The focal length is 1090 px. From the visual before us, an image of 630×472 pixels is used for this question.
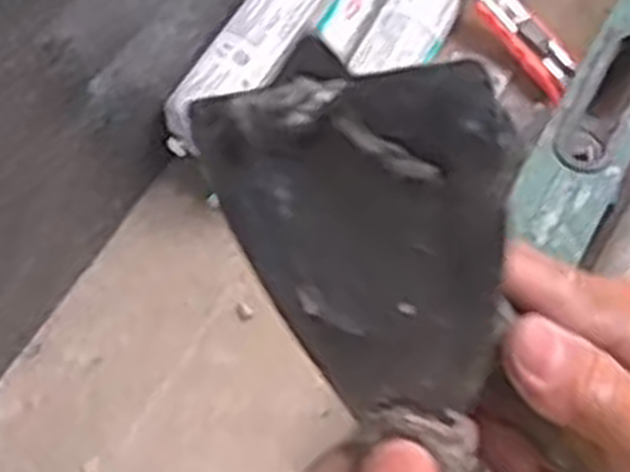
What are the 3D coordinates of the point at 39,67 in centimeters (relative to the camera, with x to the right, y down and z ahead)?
(-14.6, -9.0, 58.3)

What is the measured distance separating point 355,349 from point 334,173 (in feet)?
0.167

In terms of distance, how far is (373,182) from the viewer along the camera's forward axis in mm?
265

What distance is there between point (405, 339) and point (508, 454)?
66mm

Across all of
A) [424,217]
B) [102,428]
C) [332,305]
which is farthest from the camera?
[102,428]

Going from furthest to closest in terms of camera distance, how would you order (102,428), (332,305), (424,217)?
(102,428), (332,305), (424,217)

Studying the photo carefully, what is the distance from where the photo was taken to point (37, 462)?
705mm

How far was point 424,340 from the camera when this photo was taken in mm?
276

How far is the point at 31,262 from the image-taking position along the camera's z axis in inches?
27.01

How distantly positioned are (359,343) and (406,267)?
1.19 inches

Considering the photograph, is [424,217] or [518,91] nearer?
[424,217]

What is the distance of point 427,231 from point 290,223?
4.0 cm

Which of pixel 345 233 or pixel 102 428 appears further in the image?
pixel 102 428

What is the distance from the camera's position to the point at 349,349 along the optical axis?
0.960 feet

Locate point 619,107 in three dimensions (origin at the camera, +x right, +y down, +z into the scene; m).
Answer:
(0.217, -0.092, 0.764)

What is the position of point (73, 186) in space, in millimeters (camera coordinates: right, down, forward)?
(-151, -31, 688)

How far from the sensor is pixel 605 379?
29.2 cm

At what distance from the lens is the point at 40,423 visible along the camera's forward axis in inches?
28.20

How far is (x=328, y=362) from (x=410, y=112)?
0.081 metres

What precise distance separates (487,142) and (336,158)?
0.041 m

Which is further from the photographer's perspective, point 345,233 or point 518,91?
point 518,91

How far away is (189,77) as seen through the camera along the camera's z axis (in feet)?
2.384

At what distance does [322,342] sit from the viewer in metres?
0.298
